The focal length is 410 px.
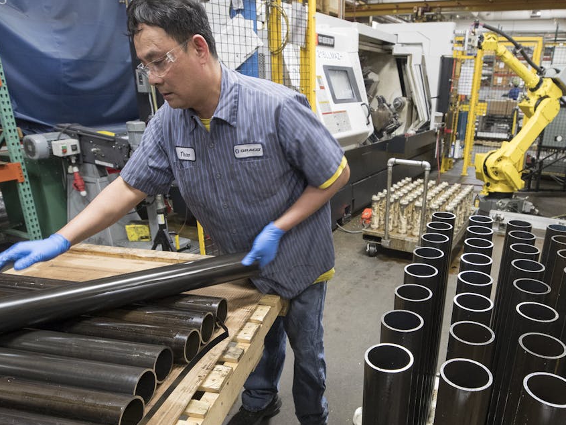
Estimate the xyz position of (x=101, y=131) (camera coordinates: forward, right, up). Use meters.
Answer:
(3.50, -1.36, 0.60)

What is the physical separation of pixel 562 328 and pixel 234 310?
1091mm

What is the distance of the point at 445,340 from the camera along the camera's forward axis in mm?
2662

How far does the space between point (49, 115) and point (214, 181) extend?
395cm

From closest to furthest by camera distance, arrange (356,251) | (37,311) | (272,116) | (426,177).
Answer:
(37,311) → (272,116) → (426,177) → (356,251)

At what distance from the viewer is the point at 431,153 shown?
22.6 ft

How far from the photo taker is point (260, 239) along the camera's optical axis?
144cm

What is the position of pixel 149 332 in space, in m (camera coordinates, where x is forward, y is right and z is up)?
(1.17, -0.35, -0.33)

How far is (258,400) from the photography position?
205 cm

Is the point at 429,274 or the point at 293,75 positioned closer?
the point at 429,274

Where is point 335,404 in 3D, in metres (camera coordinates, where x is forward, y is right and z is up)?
(2.20, 0.30, -1.07)

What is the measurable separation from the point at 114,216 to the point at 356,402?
1.57 meters

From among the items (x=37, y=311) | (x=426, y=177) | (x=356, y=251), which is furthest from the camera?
(x=356, y=251)

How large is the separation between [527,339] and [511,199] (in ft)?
15.3

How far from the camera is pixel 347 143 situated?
4304 millimetres

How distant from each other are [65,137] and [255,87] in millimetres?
2441

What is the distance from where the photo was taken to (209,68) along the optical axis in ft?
4.60

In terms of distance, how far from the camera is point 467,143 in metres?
6.80

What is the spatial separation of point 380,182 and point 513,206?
165 centimetres

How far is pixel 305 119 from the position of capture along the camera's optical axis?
143 centimetres

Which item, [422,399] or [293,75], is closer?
[422,399]

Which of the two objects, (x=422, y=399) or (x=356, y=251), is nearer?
(x=422, y=399)

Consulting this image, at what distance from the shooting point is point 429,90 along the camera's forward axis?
20.8 ft
